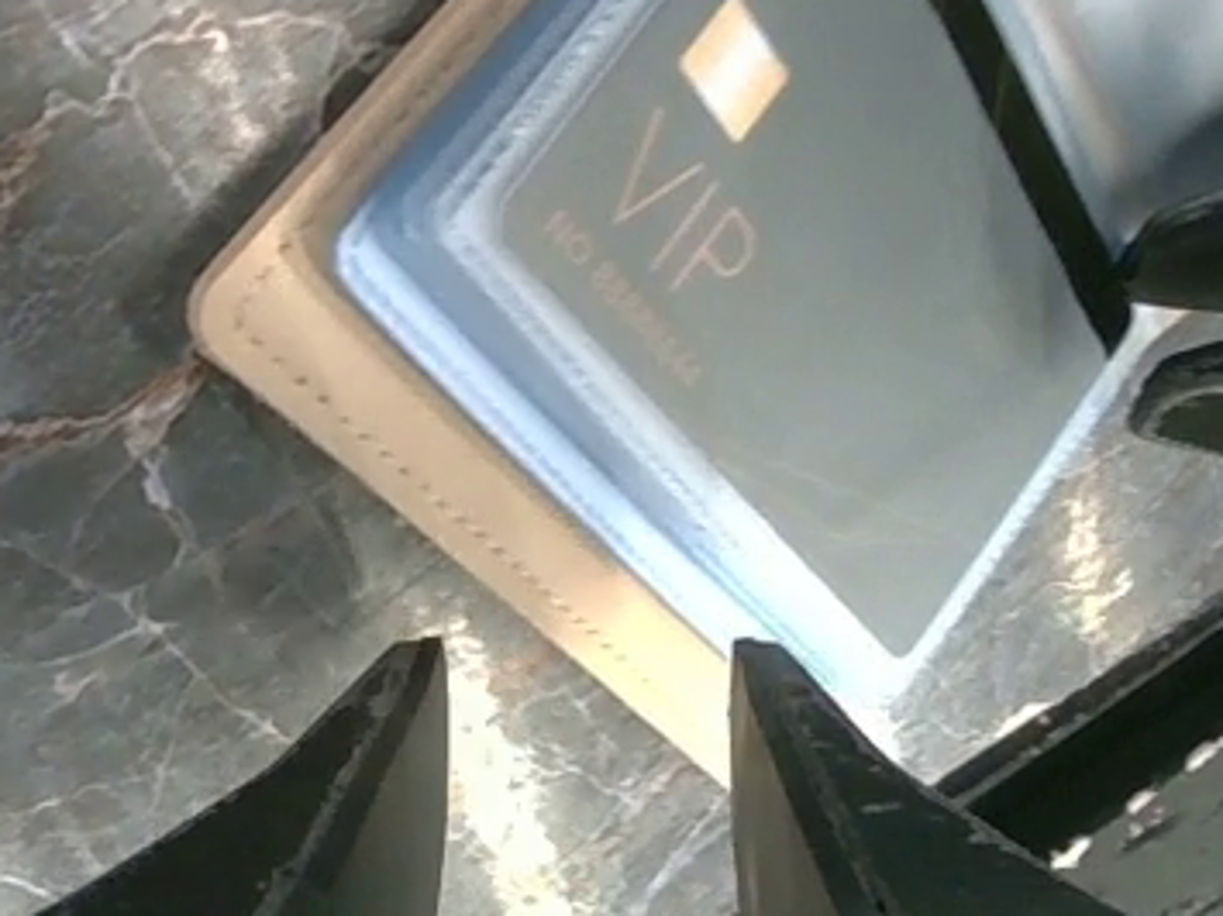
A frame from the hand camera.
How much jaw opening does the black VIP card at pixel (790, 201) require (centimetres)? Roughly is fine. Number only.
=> 5
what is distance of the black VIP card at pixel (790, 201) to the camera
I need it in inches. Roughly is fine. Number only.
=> 6
